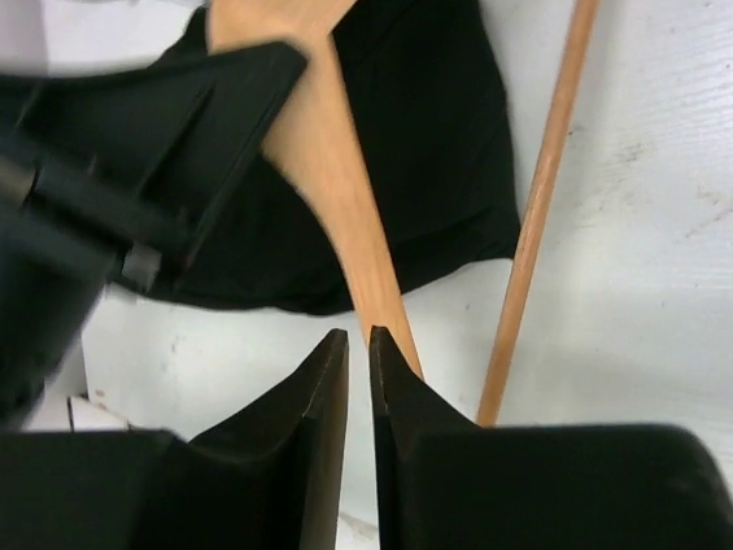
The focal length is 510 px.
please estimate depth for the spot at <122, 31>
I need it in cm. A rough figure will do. Approximately 54 centimetres
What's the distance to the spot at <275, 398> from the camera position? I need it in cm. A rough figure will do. Approximately 9 centimetres
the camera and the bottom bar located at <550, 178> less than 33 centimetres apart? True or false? True
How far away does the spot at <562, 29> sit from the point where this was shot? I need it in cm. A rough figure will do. Approximately 25 centimetres
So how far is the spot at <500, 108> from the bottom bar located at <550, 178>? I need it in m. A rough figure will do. Approximately 0.04 metres
